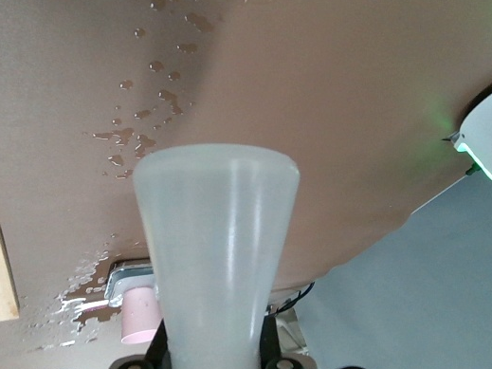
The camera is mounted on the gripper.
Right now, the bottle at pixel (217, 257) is 6.2 cm from the gripper tips.
